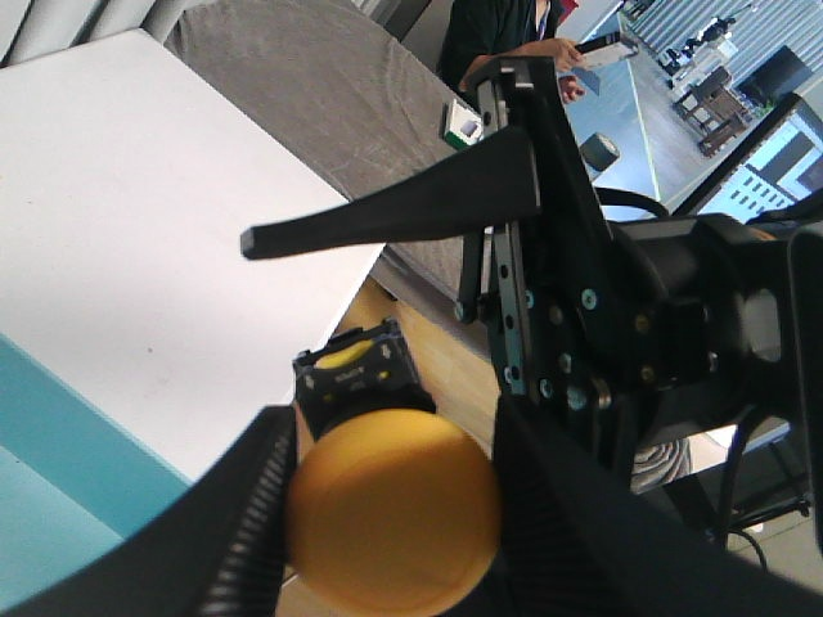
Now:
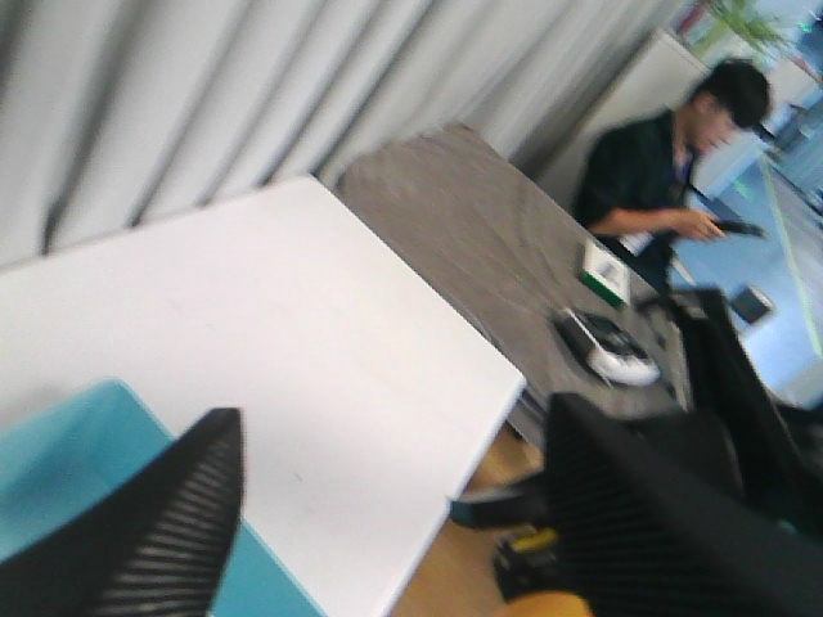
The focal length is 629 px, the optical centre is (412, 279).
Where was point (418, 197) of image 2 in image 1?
[269, 53]
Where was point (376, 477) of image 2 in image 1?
[237, 343]
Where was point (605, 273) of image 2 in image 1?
[469, 132]
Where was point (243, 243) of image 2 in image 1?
[60, 105]
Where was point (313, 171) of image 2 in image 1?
[141, 22]
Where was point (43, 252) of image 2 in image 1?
out of view
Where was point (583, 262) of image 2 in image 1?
[447, 123]
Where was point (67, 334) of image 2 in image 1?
out of view
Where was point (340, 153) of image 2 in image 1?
[172, 2]
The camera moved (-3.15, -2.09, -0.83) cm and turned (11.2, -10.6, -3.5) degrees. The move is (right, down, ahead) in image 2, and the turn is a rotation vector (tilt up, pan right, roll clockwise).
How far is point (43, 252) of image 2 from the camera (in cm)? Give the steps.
Match in image 1: out of view, so can't triangulate
Estimated depth ~ 65.4 cm
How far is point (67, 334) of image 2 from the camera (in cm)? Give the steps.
Match in image 1: out of view, so can't triangulate
Estimated depth ~ 60.3 cm
